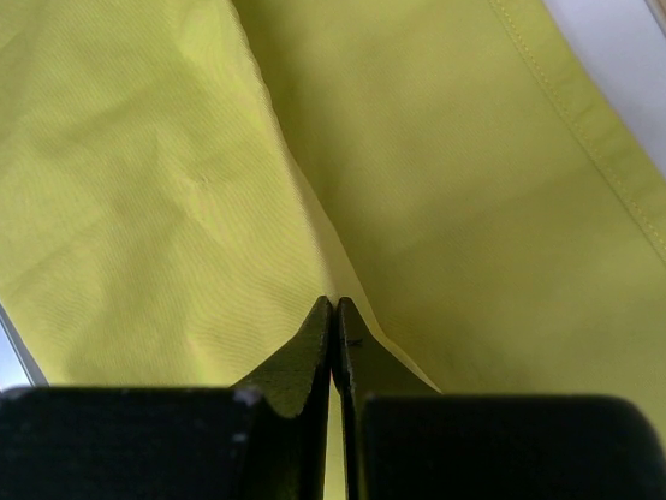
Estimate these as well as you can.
Need depth of the spot at pixel x=262, y=242 from the camera. In millimeters, please.

180

The spot at pixel x=588, y=441 from the spot at pixel x=420, y=174, distance (millimeters)?

134

Camera-to-spot at pixel x=410, y=319 range (millimeters)?

169

Depth of the spot at pixel x=420, y=174 from the viewer (millimeters)?

159

Now find how far the spot at pixel x=410, y=319 is from the spot at pixel x=262, y=242. In millimeters, please.

62

Is the distance from the camera to the spot at pixel x=588, y=441 smaller than the distance from the camera to the spot at pixel x=156, y=120?

Yes

